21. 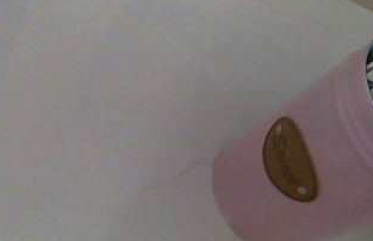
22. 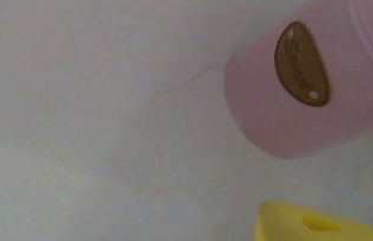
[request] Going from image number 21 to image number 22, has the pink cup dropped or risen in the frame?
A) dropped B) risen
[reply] B) risen
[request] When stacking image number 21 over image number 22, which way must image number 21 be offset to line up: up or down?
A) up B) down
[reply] A) up
